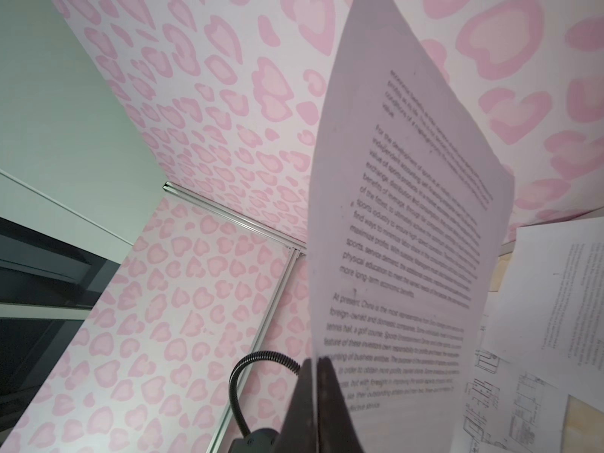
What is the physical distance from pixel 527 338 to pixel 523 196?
19.4 centimetres

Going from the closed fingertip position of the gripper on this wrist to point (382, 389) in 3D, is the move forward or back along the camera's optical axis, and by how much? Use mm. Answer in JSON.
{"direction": "forward", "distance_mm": 23}

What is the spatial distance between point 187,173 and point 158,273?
1.140 ft

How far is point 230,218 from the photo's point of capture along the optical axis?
3.219 ft

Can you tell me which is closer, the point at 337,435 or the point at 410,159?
the point at 337,435

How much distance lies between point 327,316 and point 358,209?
0.134ft

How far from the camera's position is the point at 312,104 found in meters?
0.415

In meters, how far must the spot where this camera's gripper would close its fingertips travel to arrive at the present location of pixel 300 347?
0.866

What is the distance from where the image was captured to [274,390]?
0.840 meters

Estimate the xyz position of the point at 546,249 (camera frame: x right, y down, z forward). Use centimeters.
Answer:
(37.2, 3.3, 36.5)

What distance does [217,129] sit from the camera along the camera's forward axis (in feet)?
1.971

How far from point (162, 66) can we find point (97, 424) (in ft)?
3.093

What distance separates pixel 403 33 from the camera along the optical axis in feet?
0.347

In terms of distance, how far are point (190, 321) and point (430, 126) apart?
0.951 meters

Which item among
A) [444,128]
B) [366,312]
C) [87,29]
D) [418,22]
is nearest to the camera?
[366,312]

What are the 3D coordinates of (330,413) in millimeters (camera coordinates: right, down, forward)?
(8, 46, 66)

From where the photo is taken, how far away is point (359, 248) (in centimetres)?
10.3

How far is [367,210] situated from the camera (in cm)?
10.6

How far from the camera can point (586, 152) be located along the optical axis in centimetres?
27.7

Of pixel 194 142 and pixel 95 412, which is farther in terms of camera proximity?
pixel 95 412

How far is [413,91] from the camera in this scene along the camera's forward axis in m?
0.113

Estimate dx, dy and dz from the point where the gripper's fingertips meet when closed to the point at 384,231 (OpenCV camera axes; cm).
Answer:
(3.3, -4.9, 1.8)

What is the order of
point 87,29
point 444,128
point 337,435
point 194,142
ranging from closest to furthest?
point 337,435 < point 444,128 < point 87,29 < point 194,142

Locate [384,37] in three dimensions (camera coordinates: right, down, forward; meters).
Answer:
(0.034, -0.072, 0.101)

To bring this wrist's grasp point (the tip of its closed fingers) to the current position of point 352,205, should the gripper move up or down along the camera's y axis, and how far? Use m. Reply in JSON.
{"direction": "up", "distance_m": 0.059}

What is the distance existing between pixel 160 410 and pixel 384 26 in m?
1.038

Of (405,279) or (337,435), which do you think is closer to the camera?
(337,435)
